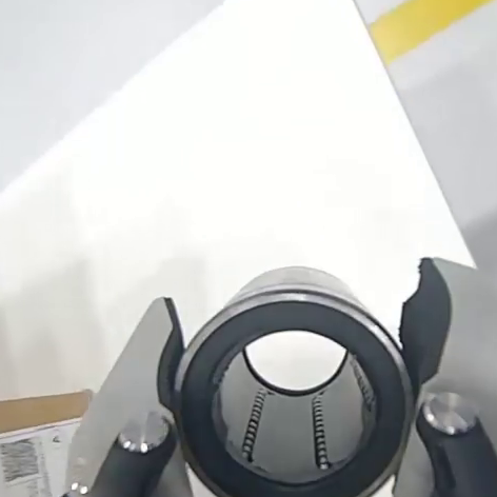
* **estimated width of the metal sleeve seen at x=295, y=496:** 4.9 cm
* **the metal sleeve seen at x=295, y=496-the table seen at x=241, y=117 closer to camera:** the metal sleeve
